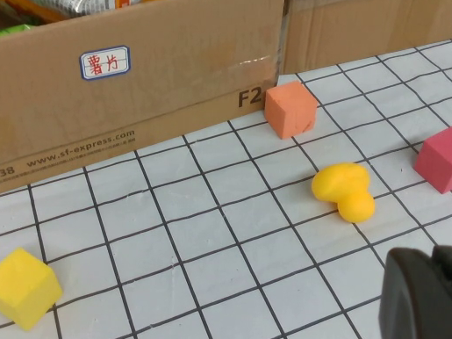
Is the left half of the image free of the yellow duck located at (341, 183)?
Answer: yes
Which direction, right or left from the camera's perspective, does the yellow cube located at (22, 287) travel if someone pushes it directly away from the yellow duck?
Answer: left
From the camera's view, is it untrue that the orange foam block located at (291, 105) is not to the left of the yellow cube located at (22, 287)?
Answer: no
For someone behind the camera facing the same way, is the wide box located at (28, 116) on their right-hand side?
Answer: no
